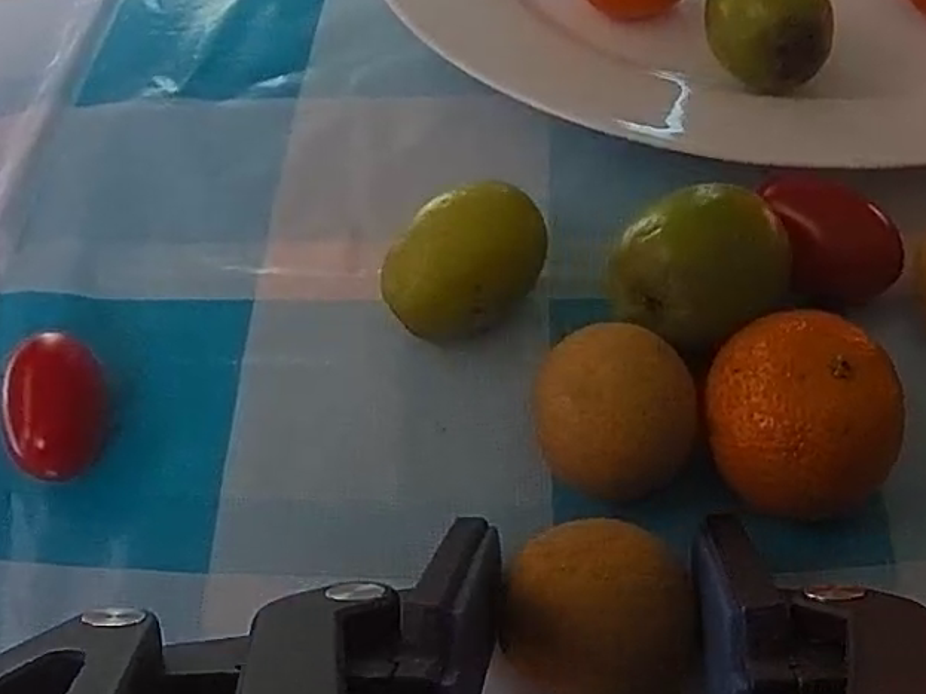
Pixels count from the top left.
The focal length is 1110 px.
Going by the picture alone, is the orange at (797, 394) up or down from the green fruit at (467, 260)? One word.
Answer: down
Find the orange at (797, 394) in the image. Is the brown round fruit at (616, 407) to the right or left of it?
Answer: left
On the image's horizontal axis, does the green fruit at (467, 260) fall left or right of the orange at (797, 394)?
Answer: left
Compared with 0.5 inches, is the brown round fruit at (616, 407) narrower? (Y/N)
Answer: N
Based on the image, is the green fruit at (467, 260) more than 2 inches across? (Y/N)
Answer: N
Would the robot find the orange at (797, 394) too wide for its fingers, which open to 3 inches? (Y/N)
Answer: N
